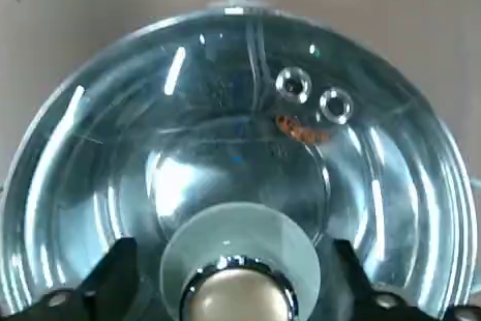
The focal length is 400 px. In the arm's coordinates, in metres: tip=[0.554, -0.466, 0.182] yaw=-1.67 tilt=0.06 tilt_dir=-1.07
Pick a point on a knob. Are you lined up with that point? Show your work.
Knob: at (240, 313)
Going straight down, the gripper lands at: (236, 251)
Gap right in the picture: about 0.002 m
Gap up in the picture: about -0.020 m
Picture right, in the arm's axes = (cos(yaw), sin(yaw)) = (cos(-1.67), sin(-1.67)) = (-0.099, -0.995)
Picture up, in the arm's axes = (-sin(yaw), cos(yaw)) = (0.995, -0.099)
Move = gap right * picture right + gap up * picture up = 0.002 * (-0.099, -0.995) + (-0.020) * (0.995, -0.099) = (-0.020, 0.000) m
New position = tip + move = (0.554, -0.466) + (-0.020, 0.000) = (0.534, -0.466) m
Distance to move = sqrt((-0.020)^2 + 0.000^2) = 0.02000 m
Lined up (within 0.02 m)? 0.02000 >= 0.02, so no
